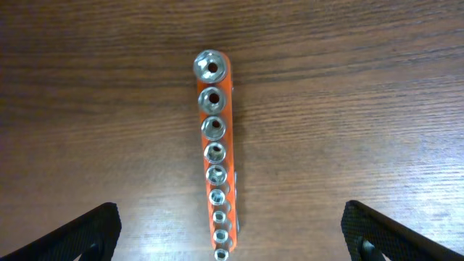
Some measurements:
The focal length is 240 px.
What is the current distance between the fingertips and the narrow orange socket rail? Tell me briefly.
7.2 cm.
